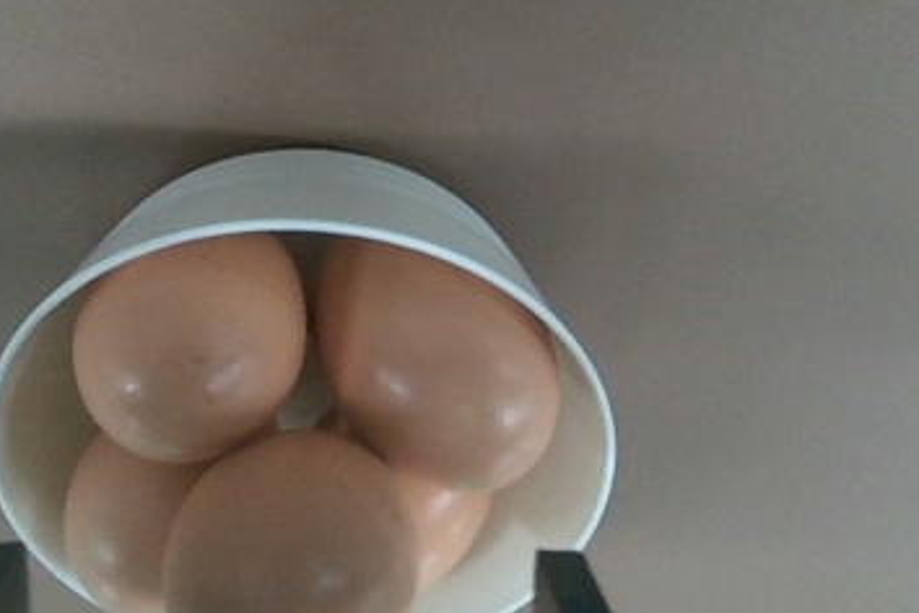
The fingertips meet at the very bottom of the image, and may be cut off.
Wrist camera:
What depth would a depth sensor at the camera report for the orange-brown egg at <286, 567>?
roughly 159 mm
